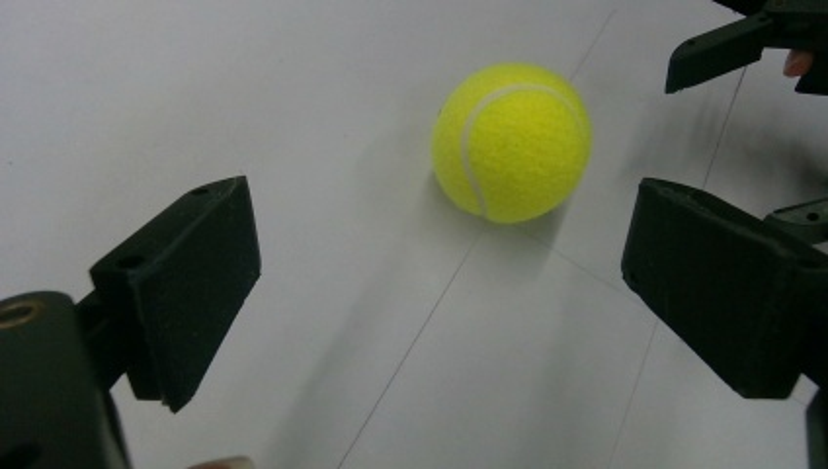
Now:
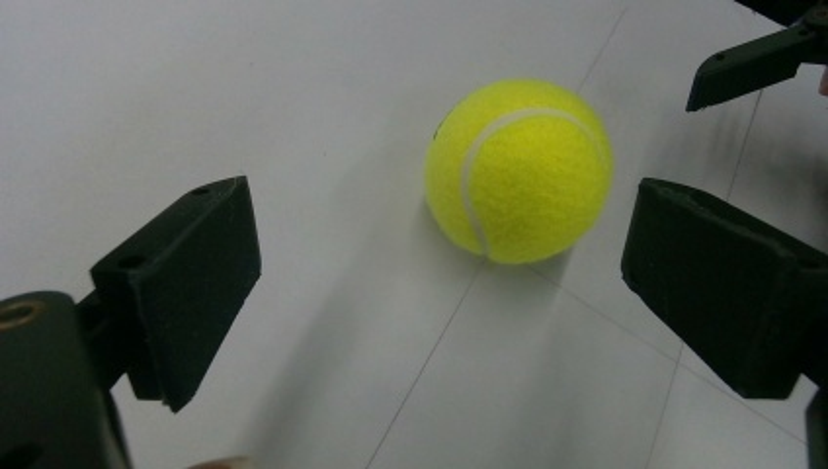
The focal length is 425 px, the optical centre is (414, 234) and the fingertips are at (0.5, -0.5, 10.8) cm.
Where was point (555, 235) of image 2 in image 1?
[541, 191]
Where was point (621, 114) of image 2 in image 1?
[609, 103]
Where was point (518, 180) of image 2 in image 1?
[508, 142]
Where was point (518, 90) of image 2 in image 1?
[508, 70]
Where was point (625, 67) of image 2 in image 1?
[613, 62]
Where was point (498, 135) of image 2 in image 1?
[491, 106]
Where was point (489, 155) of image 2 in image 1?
[483, 122]
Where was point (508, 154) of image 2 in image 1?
[499, 121]
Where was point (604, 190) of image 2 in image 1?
[583, 154]
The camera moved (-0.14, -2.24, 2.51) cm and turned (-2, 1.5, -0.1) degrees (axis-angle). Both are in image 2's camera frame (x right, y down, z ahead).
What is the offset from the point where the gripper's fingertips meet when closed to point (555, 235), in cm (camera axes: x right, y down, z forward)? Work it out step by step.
Same point in image 1: (541, 191)
Lens distortion: small
With the camera's turn undone = (541, 191) rotated by (2, -1.5, 0.1) degrees = (530, 177)
Parallax in y = 177 − 235 = -58 px
Pixels from centre = 177 − 234 = -57 px
Depth = (focal length × move down − pixels from centre × move ahead) ÷ parallax = (425 × (-2.24) − (-57) × 2.51) ÷ (-58) = (-952 − (-143.07)) ÷ (-58) = -808.93 ÷ (-58) = 13.9 cm
Right of the camera = (x − centre x) × depth ÷ focal length = (555 − 414) × 13.9 ÷ 425 = 4.6 cm
Down from the camera = (y − centre y) × depth ÷ focal length = (235 − 234) × 13.9 ÷ 425 = 0.0 cm
Offset = (right, down, depth) − fingertips = (4.6, 0.0, 13.9) − (0.5, -0.5, 10.8) = (4.1, 0.5, 3.1) cm
Between the fingers? no
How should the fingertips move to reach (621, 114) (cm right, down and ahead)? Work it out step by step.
Same point in image 1: (609, 103)
Lens distortion: small
With the camera's turn undone = (609, 103) rotated by (2, -1.5, 0.1) degrees = (598, 89)
Parallax in y = 89 − 114 = -25 px
Pixels from centre = 89 − 234 = -145 px
Depth = (focal length × move down − pixels from centre × move ahead) ÷ parallax = (425 × (-2.24) − (-145) × 2.51) ÷ (-25) = (-952 − (-363.95)) ÷ (-25) = -588.05 ÷ (-25) = 23.5 cm
Right of the camera ≈ 11.6 cm
Down from the camera ≈ -6.7 cm
Offset = (right, down, depth) − fingertips = (11.6, -6.7, 23.5) − (0.5, -0.5, 10.8) = (11.1, -6.2, 12.7) cm
Between the fingers? no
